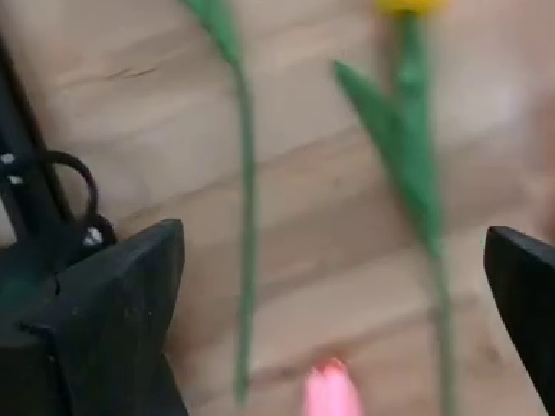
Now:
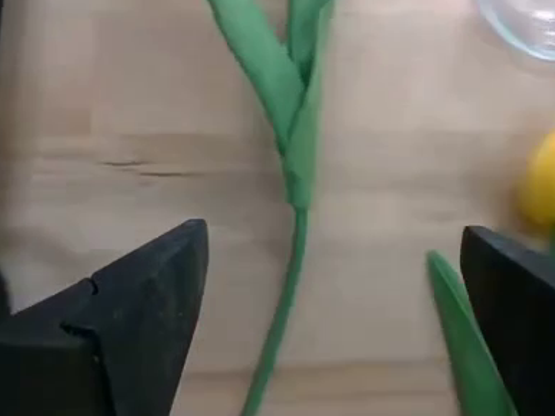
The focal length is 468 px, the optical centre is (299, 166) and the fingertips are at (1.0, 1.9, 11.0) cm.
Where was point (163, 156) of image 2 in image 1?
[137, 60]
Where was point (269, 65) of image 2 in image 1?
out of view
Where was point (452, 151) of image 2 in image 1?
out of view
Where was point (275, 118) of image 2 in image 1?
[194, 7]
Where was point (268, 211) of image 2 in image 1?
[215, 70]
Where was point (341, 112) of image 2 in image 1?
out of view
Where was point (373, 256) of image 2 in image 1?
[295, 75]
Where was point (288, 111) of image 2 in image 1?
[200, 0]
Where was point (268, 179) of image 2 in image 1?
[207, 48]
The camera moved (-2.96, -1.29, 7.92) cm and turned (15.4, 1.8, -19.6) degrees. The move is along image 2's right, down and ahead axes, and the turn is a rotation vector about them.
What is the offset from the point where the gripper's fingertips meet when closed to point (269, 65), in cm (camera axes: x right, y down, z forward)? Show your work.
In image 1: out of view, so can't triangulate
Estimated depth: about 16.1 cm
Right of the camera = (x - centre x) * depth / focal length = (269 - 299) * 16.1 / 468 = -1.0 cm
Down from the camera = (y - centre y) * depth / focal length = (65 - 166) * 16.1 / 468 = -3.5 cm
From the fingertips = (right, down, depth) - fingertips = (-1.0, -3.5, 16.1) - (1.0, 1.9, 11.0) = (-2.0, -5.4, 5.1) cm
Between the fingers? no
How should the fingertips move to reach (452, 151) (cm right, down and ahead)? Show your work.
In image 1: out of view, so can't triangulate
Estimated depth: about 16.7 cm
Right of the camera = (x - centre x) * depth / focal length = (452 - 299) * 16.7 / 468 = 5.5 cm
Down from the camera = (y - centre y) * depth / focal length = (151 - 166) * 16.7 / 468 = -0.5 cm
From the fingertips = (right, down, depth) - fingertips = (5.5, -0.5, 16.7) - (1.0, 1.9, 11.0) = (4.5, -2.4, 5.7) cm
Between the fingers? no
